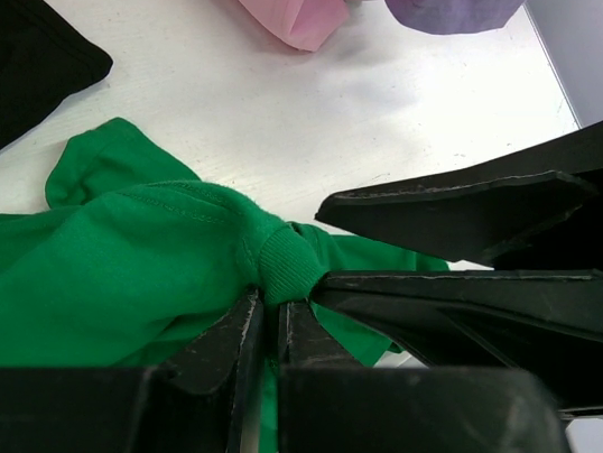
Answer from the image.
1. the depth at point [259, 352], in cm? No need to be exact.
11 cm
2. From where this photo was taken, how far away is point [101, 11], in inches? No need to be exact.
13 in
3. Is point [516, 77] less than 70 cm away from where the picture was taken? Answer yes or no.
Yes
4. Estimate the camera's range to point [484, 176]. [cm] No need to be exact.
13 cm
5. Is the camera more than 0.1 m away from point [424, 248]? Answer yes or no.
Yes
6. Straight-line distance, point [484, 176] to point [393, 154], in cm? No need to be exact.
30 cm
